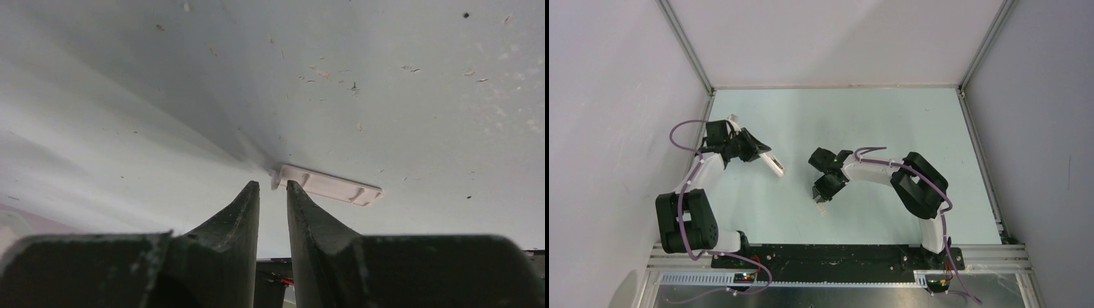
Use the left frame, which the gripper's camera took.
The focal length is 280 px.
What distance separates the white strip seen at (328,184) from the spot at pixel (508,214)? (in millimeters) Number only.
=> 92
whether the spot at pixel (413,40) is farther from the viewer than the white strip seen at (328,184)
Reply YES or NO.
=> NO.
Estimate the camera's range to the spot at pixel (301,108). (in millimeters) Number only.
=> 107
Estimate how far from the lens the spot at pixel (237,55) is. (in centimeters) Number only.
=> 9.2
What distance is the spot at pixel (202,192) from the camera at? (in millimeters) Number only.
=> 203
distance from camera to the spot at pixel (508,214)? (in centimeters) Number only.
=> 14.0
